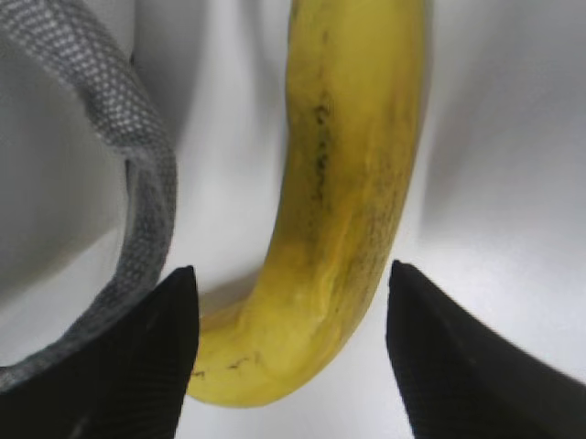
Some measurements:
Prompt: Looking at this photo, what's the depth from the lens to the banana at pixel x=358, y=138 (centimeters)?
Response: 11.5

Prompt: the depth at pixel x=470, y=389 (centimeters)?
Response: 7.1

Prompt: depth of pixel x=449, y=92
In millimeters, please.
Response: 138

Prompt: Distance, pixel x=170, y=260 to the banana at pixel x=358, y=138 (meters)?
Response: 0.125

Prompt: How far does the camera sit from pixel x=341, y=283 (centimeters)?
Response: 12.6

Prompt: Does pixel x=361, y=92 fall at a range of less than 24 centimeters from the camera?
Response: Yes.

